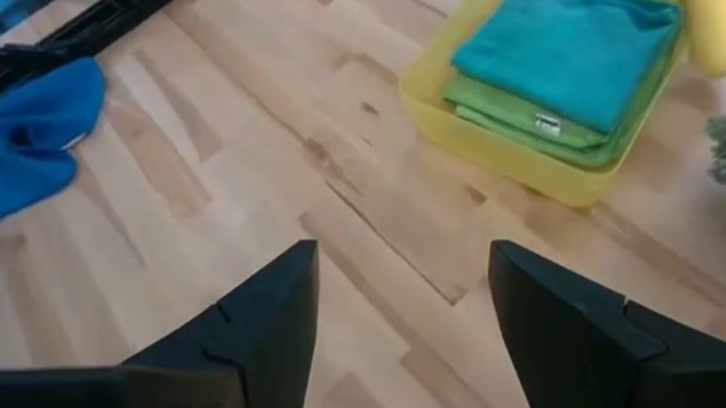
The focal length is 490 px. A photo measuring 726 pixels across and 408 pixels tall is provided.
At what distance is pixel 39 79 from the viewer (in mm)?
601

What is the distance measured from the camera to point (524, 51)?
0.441 metres

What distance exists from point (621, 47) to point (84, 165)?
56.5 centimetres

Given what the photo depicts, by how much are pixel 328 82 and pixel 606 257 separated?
31.8cm

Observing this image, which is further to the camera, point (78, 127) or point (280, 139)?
point (78, 127)

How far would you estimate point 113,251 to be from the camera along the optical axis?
0.482 m

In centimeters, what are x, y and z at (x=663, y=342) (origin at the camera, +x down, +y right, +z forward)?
(1.8, 4.0, 6.4)

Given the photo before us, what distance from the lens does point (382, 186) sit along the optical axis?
443 mm

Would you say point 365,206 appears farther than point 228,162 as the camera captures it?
No

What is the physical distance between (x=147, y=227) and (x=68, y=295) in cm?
9.4

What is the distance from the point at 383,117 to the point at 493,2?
159 mm

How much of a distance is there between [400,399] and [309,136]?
261 millimetres

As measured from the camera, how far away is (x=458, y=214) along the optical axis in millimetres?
412

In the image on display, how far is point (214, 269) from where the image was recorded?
0.444m

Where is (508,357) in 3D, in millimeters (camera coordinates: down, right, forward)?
(109, 103, 351)

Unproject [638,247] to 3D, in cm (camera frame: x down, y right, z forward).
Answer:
(3.2, 20.7, 36.4)

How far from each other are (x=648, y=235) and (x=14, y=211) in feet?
2.053

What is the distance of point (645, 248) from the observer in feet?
1.188

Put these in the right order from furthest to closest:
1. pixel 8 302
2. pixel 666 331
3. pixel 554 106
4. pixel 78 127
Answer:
pixel 78 127 > pixel 8 302 > pixel 554 106 > pixel 666 331

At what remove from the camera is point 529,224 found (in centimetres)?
39.3

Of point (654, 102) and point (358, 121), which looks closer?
point (654, 102)

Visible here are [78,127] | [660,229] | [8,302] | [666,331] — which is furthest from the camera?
[78,127]

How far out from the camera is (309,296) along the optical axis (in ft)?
0.297
